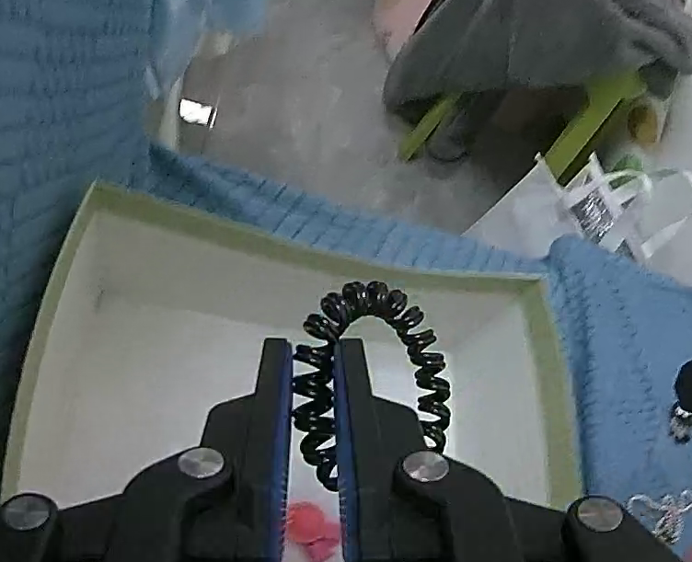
the depth at the white box at pixel (x=558, y=339)? A rough figure will do. 28 centimetres
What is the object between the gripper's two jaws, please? It is a black spiral hair tie.
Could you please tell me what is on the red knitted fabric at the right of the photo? The fabric is blue, not red; small accessories are on it.
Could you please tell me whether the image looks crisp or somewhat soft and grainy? Somewhat soft and grainy.
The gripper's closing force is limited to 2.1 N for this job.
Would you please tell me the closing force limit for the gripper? 2.1 N.
Compute the depth of point (x=272, y=9) in camera coordinates. A rough figure will do. 120 centimetres
Which is closer to the camera if you compare point (x=46, y=369) and point (x=320, y=30)? point (x=46, y=369)
